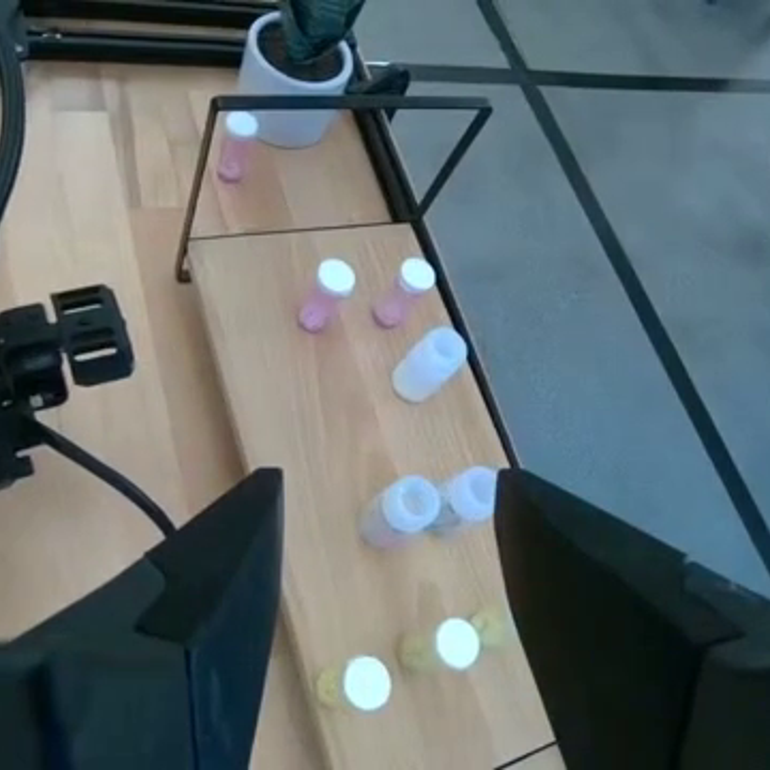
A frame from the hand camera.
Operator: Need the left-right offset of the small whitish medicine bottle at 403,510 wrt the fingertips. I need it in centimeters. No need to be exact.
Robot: 4 right
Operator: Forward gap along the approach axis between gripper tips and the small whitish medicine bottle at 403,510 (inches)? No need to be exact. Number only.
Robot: 10
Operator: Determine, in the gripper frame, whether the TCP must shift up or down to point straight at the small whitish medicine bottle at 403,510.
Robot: down
